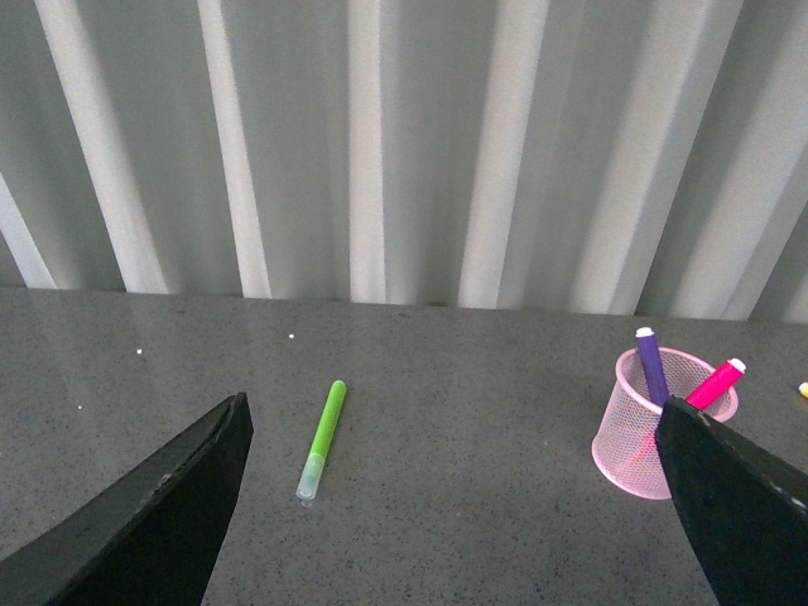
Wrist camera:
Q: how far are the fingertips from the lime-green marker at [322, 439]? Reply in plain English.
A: Measured from the fingertips, the lime-green marker at [322, 439] is 359 millimetres away.
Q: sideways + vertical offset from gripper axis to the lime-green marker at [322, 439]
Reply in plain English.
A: Aligning the claw with the lime-green marker at [322, 439] in the tool frame takes 79 millimetres to the left and 248 millimetres down.
